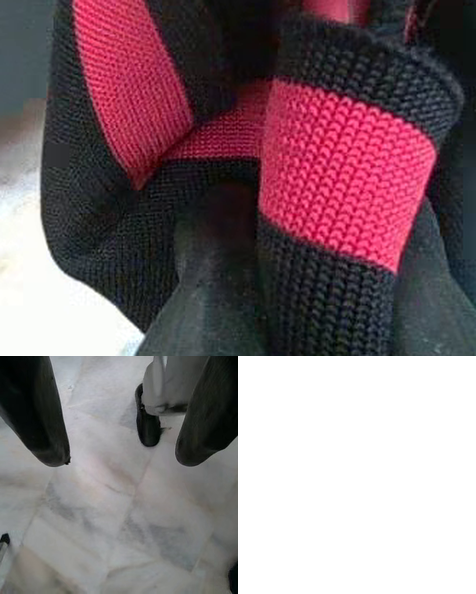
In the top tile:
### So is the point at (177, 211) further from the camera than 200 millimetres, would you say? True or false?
False.

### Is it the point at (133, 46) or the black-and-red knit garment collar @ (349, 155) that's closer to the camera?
The black-and-red knit garment collar @ (349, 155).

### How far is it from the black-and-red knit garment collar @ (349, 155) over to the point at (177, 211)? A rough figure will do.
49 millimetres.

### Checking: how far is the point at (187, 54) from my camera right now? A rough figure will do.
80 millimetres.

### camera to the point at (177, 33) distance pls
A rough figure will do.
77 millimetres.

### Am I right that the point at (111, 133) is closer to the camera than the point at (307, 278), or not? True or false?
False.

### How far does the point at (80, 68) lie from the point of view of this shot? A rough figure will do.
85 millimetres.

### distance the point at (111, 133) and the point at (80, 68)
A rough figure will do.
12 millimetres.

